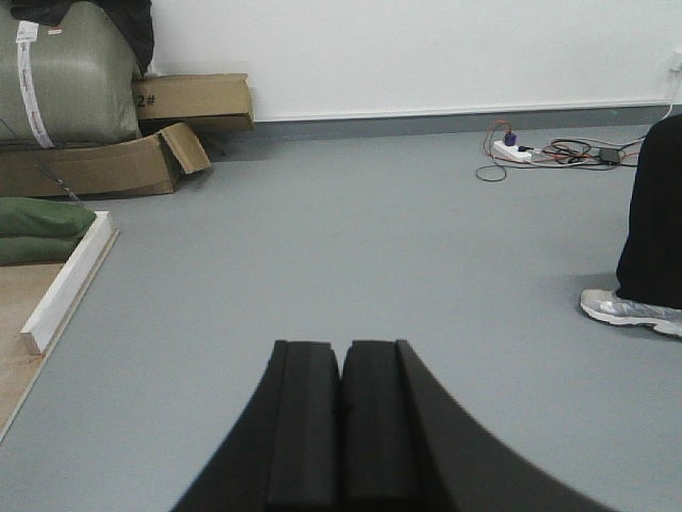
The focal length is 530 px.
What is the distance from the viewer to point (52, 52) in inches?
78.91

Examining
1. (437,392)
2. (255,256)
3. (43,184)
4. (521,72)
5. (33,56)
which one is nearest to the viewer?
(437,392)

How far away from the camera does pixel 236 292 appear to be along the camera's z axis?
164.6 centimetres

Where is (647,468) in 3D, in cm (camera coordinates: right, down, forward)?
(63.5, 47.6, 110.1)

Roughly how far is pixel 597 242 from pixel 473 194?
51.6 centimetres

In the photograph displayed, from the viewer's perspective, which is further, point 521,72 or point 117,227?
point 521,72

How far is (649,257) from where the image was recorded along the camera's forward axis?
138.5 centimetres

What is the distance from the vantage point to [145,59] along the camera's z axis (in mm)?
2331

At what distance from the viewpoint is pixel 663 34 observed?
2566 millimetres

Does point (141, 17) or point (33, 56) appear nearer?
point (33, 56)

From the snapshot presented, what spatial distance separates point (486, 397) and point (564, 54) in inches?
77.75

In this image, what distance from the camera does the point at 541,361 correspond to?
136.8 centimetres

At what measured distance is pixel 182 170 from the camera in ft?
7.837

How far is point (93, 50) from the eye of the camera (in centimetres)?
205.1

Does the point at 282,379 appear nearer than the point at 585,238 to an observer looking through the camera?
Yes

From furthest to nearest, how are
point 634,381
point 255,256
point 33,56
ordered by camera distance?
point 33,56
point 255,256
point 634,381

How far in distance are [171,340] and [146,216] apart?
0.779m

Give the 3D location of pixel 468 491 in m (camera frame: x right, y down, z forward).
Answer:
(0.018, 0.036, 0.076)

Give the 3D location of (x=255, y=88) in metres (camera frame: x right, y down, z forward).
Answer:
(-0.414, -0.735, 2.587)

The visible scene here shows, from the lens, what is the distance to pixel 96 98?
2.021 metres

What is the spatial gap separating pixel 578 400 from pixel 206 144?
203.5 centimetres

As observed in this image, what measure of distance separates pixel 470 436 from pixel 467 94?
2761mm

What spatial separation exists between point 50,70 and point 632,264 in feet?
6.764
